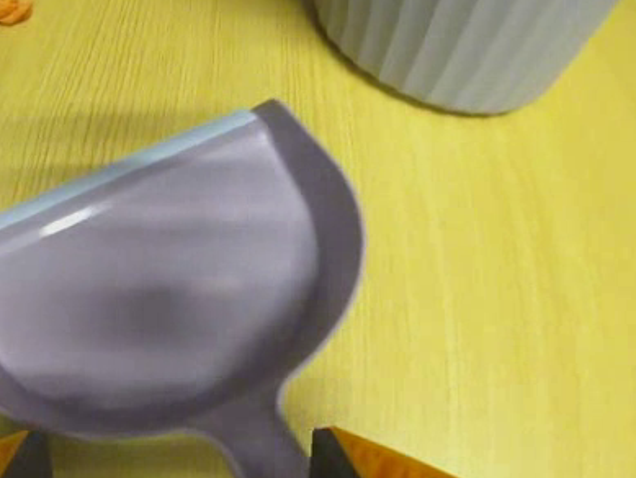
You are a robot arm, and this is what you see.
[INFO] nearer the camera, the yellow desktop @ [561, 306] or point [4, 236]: point [4, 236]
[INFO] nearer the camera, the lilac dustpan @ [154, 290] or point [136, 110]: lilac dustpan @ [154, 290]
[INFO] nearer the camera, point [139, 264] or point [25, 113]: point [139, 264]
